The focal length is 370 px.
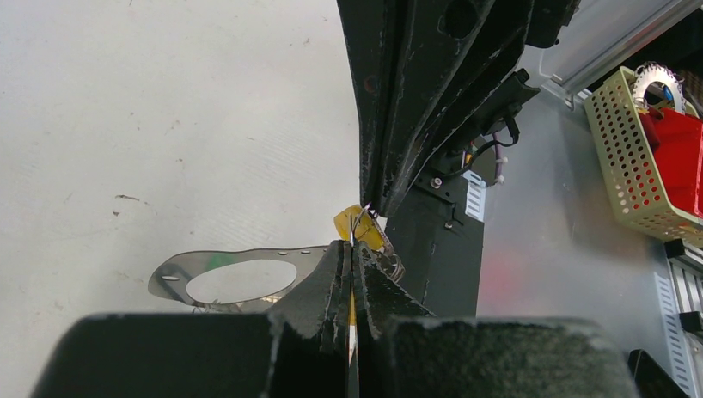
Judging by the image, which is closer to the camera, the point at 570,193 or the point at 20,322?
the point at 20,322

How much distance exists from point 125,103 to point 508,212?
466mm

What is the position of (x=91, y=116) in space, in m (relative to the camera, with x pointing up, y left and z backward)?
(0.073, 0.230, -0.330)

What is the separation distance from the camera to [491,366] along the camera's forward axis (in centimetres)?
3.1

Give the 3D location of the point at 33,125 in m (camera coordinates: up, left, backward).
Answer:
(0.061, 0.262, -0.307)

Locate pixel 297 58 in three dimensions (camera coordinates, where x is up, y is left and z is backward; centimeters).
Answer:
(17.1, 6.6, -45.8)

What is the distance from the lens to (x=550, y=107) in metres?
0.675

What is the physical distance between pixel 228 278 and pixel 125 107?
7.34 inches

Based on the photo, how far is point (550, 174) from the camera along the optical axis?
584 mm

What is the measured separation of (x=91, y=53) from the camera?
13.93 inches

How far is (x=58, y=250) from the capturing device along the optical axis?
0.278 meters

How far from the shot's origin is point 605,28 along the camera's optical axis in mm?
617

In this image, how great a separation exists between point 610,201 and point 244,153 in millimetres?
600

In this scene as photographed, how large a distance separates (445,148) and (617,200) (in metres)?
0.354

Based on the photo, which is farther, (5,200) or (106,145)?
(106,145)

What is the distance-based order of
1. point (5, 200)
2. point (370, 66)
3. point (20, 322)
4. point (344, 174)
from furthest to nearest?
point (344, 174) → point (5, 200) → point (20, 322) → point (370, 66)

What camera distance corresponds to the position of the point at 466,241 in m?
0.447

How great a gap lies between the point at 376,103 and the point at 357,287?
0.187 ft

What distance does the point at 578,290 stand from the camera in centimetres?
49.8

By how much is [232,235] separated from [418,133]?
258 millimetres

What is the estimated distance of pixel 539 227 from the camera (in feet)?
1.708

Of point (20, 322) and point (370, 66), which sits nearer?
point (370, 66)

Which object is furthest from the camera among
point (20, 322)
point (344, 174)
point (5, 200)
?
point (344, 174)
